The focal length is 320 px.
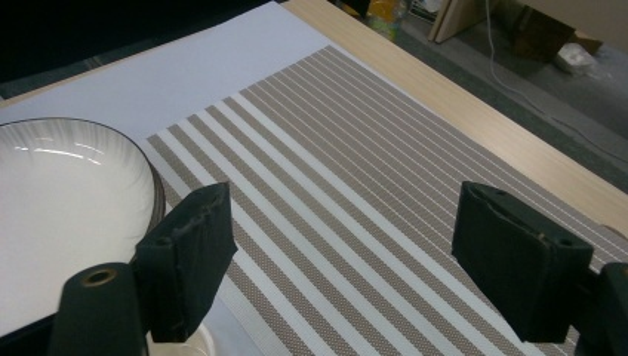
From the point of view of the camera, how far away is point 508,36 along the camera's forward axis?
68.87 inches

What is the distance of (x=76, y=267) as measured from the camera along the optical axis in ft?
0.780

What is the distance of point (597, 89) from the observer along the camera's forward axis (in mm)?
1570

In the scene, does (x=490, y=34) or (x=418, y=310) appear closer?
(x=418, y=310)

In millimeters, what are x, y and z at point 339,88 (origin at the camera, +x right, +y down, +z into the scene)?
(33, -111, 391)

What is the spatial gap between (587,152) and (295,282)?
1586mm

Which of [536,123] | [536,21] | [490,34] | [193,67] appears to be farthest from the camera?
[490,34]

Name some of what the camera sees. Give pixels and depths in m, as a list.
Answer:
- plate [67, 200]: 0.267 m

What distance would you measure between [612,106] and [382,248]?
1.883 m

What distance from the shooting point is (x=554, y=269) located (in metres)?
0.065

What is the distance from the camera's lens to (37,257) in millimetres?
240

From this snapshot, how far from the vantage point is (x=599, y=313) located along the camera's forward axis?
61 millimetres

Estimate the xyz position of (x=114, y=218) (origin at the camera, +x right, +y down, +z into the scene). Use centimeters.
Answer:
(-16.1, 3.2, 26.0)

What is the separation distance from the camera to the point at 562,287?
0.217 feet

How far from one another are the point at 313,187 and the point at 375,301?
11.5 centimetres

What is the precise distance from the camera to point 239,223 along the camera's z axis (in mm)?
280

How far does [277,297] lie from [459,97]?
1.171 ft

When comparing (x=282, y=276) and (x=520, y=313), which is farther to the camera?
(x=282, y=276)
